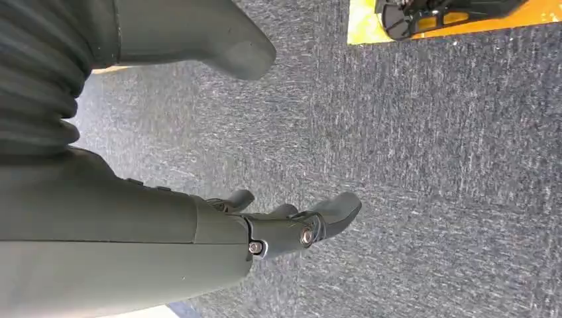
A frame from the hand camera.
[INFO] pixel column 533, row 277 distance from pixel column 364, row 132 (centimeters): 36
[INFO] pixel column 93, row 95 camera range (centimeters): 150
[INFO] farther-by pixel column 292, row 281 vs pixel column 359, row 277 (centimeters): 13
[INFO] pixel column 533, row 277 depth value (centimeters): 45
[INFO] range to pixel column 454, row 108 (centimeters): 48
[INFO] distance camera to pixel column 364, row 132 (centimeters): 59
[INFO] pixel column 496, row 44 observed depth (centimeters): 44
